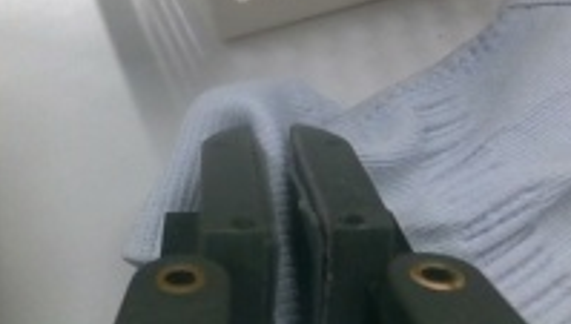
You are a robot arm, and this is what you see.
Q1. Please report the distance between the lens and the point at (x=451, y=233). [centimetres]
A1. Roughly 16.7cm

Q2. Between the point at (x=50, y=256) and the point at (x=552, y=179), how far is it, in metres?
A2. Roughly 0.145m

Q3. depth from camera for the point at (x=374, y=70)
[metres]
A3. Roughly 0.233m

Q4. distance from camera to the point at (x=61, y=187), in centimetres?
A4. Roughly 20.2cm

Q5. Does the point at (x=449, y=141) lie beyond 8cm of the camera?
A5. Yes

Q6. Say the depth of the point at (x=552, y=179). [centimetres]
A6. Roughly 17.6cm

